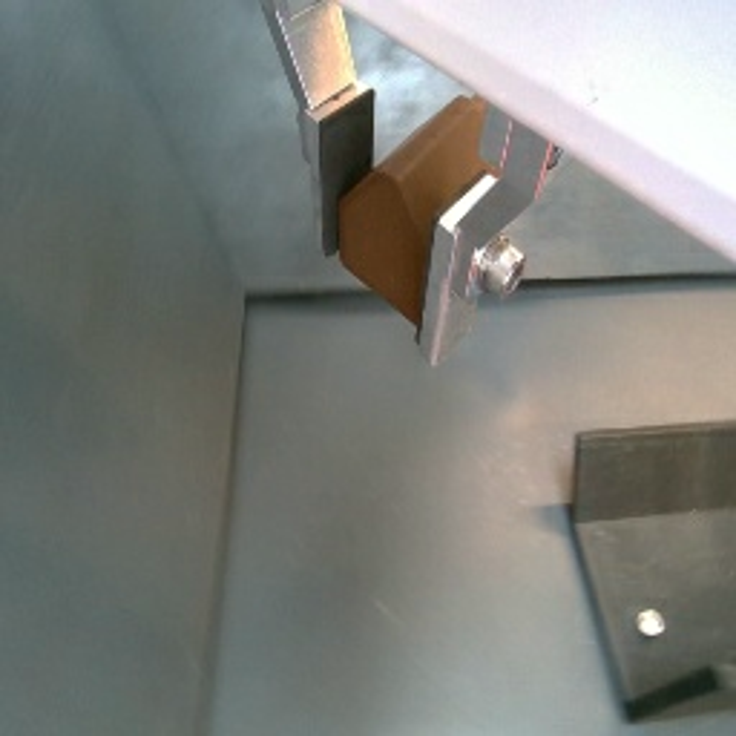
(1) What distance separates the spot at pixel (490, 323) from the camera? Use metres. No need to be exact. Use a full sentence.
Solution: The distance from the camera to the spot at pixel (490, 323) is 0.34 metres.
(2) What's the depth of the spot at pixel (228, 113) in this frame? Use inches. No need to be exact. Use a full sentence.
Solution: Relative to the camera, the spot at pixel (228, 113) sits at a depth of 13 inches.
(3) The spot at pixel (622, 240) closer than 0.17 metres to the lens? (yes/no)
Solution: No.
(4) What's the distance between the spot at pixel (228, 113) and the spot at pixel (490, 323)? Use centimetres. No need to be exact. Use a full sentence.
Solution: In the real scene, the spot at pixel (228, 113) and the spot at pixel (490, 323) are separated by 22 centimetres, point to point.
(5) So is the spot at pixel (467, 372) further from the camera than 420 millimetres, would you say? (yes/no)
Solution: No.
